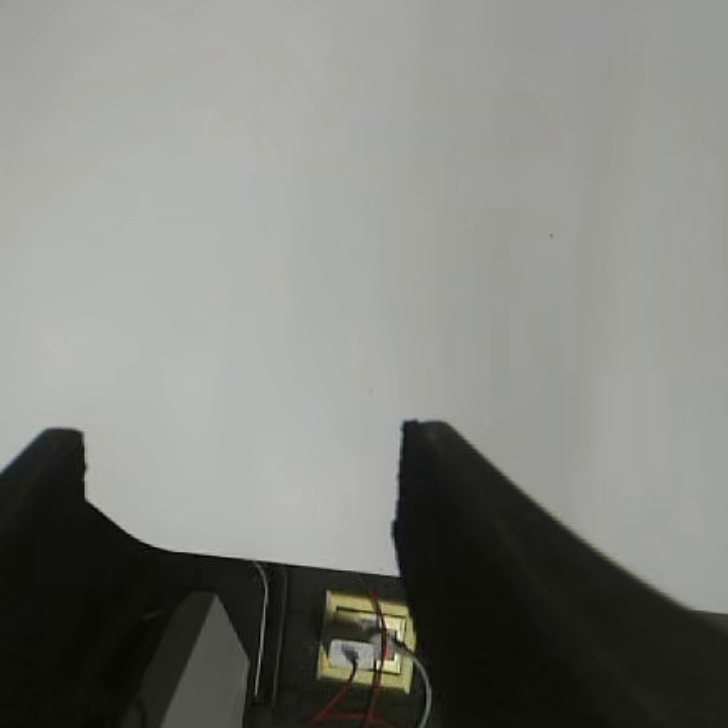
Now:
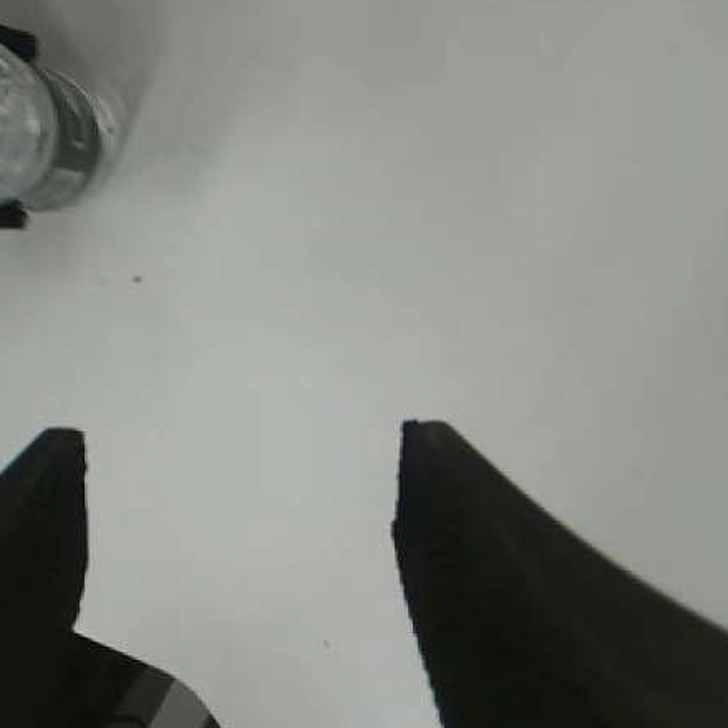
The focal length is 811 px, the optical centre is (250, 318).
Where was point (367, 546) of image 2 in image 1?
[198, 298]
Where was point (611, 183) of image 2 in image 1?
out of view
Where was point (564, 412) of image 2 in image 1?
[330, 110]
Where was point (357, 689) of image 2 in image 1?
[233, 442]
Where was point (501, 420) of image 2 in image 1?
[278, 137]
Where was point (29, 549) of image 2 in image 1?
on the gripper
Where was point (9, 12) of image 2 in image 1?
out of view
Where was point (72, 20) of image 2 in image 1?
out of view
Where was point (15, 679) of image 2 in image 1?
on the gripper
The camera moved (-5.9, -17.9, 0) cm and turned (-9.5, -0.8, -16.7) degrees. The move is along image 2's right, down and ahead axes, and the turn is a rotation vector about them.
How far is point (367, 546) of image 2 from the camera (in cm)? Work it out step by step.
Same point in image 1: (198, 298)
Lens distortion: small
Corrected for the turn = (198, 298) rotated by (9.5, 0.8, 16.7) degrees = (236, 151)
Disparity in y = 151 - 546 = -395 px
Pixels from centre = 151 - 318 = -167 px
Depth = (focal length × move down - pixels from centre × move ahead) / disparity = (811 × (-17.9) - (-167) × 0) / (-395) = (-14516.9 - 0) / (-395) = -14516.9 / (-395) = 36.8 cm
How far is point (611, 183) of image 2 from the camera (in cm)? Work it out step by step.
Same point in image 1: out of view, so can't triangulate
Estimated depth ≈ 33.7 cm
